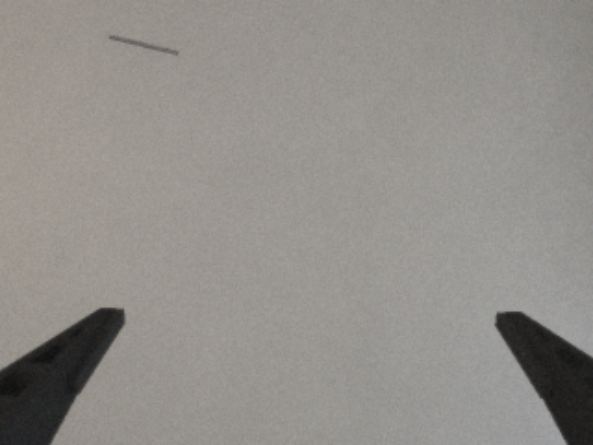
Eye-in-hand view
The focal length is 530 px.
How far must the fingertips go to be at the driver bit? Roughly is fine.

12 in

Distance from the end of the fingers to pixel <330, 264>, please. Roughly is fine.

10 in

How far should I advance the hand so its fingertips are level with pixel <499, 93>? Roughly is fine.

12 in

Project the fingertip-to-pixel <214, 127> vector onto the approach axis: how long is it? Roughly is fine.

10 in

How far should you strafe to line up with pixel <214, 127>? Roughly is fine.

3 in left

Left or right of the claw is pixel <499, 93>?

right

